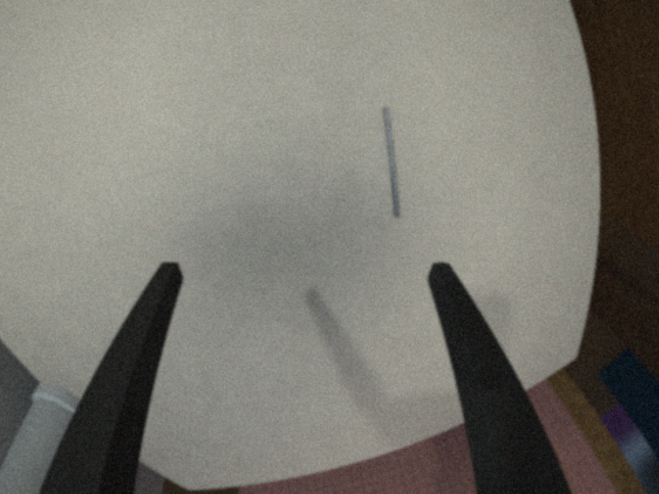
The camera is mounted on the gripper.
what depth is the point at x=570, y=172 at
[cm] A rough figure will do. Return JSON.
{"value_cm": 20}

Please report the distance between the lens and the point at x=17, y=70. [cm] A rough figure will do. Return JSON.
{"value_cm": 11}

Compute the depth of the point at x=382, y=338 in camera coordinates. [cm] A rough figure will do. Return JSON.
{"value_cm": 25}

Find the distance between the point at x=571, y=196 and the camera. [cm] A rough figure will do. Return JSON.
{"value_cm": 21}

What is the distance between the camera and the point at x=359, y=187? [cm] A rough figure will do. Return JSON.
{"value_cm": 19}

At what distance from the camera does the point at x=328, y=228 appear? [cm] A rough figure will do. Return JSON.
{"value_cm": 20}

